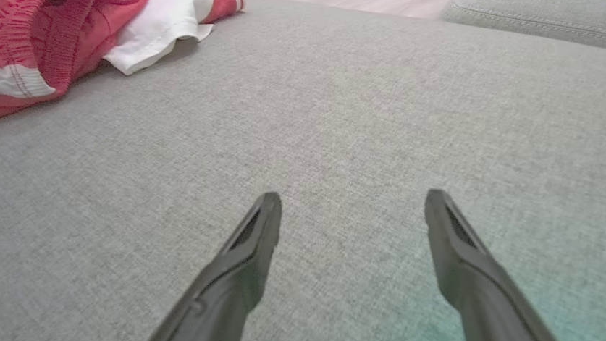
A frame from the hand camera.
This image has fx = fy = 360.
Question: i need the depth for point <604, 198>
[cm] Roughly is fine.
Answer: About 13 cm

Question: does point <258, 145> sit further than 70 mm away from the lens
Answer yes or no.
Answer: Yes

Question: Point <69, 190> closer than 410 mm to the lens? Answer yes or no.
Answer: Yes

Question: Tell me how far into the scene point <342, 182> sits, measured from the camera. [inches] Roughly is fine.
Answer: About 6 in

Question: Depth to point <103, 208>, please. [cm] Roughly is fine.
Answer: About 17 cm

